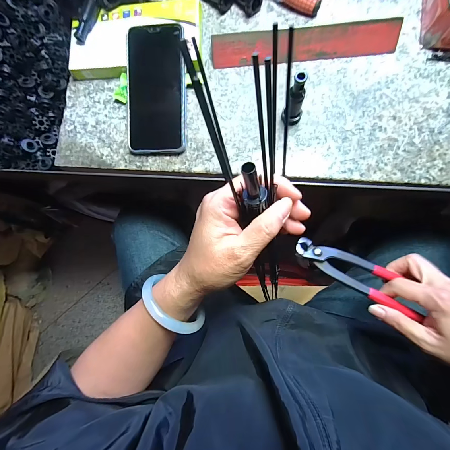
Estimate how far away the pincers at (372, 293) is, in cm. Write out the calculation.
Opposite edges: (296, 253), (424, 317)
Real size parallel to the image plane ≈ 16.7 cm
Apparent size = √((424 - 296)² + (317 - 253)²) = 143 px
Focal length ≈ 250 px
Distance from the camera = focal length · real size / apparent size = 250 · 16.7 / 143 = 29.2 cm
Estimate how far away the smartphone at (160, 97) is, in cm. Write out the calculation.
Opposite edges: (158, 24), (157, 154)
Real size parallel to the image plane ≈ 16.6 cm
Apparent size = √((158 - 157)² + (154 - 24)²) = 130 px
Distance from the camera = focal length · real size / apparent size = 250 · 16.6 / 130 = 31.9 cm
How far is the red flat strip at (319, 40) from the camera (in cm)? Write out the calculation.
Opposite edges: (211, 52), (399, 35)
Real size parallel to the image plane ≈ 23.8 cm
Apparent size = √((399 - 211)² + (52 - 35)²) = 189 px
Distance from the camera = focal length · real size / apparent size = 250 · 23.8 / 189 = 31.5 cm
